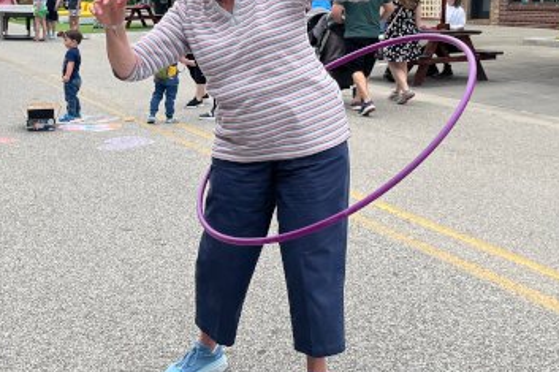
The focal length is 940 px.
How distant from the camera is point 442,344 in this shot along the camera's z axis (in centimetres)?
449

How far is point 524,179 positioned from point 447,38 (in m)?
3.67

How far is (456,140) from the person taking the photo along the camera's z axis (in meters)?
10.5

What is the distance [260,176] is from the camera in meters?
3.56

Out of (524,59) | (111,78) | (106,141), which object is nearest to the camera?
(106,141)

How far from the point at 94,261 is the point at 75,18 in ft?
17.3

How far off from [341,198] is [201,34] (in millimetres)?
802

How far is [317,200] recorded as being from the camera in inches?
137

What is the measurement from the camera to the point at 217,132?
3.66 m

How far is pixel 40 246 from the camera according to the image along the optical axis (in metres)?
6.05

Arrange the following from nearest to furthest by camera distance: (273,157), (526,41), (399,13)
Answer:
(273,157) → (399,13) → (526,41)

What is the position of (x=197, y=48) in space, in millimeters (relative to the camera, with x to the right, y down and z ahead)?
(-308, -516, 3499)

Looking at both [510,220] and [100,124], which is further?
[100,124]

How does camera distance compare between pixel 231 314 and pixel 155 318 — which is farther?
pixel 155 318

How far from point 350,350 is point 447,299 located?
0.93 m

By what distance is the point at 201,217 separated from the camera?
388cm

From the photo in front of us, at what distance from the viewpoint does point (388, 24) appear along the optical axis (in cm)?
1388

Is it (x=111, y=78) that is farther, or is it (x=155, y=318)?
(x=111, y=78)

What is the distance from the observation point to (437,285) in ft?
17.7

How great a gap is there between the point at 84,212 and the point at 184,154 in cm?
257

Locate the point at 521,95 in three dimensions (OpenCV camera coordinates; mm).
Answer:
(3713, -1402, 14867)

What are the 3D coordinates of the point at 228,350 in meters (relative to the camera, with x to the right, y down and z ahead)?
(-0.23, 0.75, 4.34)

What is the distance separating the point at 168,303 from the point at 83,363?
90cm
